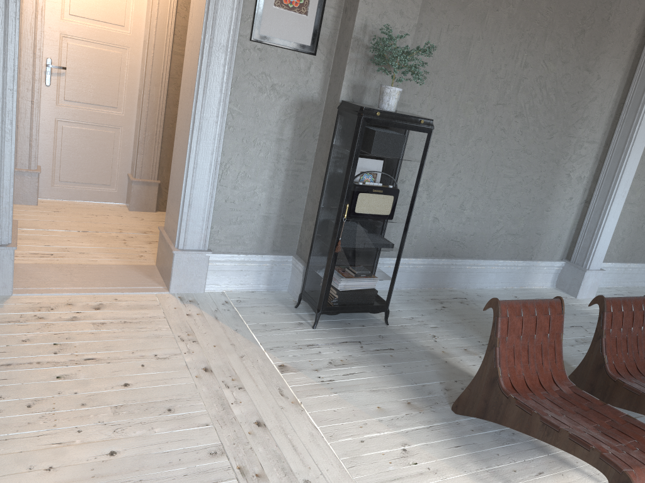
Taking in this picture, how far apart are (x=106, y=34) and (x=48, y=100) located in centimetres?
76

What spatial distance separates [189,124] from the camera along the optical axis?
3.48 m

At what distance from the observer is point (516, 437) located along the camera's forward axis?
2.97m

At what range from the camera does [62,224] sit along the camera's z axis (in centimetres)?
454

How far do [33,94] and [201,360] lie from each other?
9.78 ft

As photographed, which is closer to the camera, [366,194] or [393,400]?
[393,400]

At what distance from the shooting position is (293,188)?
3961 mm

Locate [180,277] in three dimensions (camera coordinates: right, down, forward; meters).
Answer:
(-1.11, 0.24, 3.74)

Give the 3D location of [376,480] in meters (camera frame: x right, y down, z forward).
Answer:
(0.13, 1.04, 2.42)

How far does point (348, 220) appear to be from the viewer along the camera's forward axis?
3.52 meters

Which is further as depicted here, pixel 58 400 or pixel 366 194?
pixel 366 194

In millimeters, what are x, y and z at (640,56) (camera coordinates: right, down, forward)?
(2678, -1686, 5088)

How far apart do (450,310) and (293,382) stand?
188 cm

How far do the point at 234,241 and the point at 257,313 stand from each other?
1.78 feet

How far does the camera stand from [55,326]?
3.06 m

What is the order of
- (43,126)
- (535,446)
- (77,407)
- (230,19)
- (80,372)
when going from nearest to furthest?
(77,407) < (80,372) < (535,446) < (230,19) < (43,126)

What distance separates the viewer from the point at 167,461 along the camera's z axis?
2270 millimetres

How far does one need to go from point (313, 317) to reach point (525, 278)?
2571 millimetres

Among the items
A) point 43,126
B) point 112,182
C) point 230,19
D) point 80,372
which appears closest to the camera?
point 80,372

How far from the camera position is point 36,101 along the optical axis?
15.1ft

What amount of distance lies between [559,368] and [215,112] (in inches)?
99.4

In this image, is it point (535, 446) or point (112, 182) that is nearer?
point (535, 446)

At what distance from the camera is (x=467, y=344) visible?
395cm
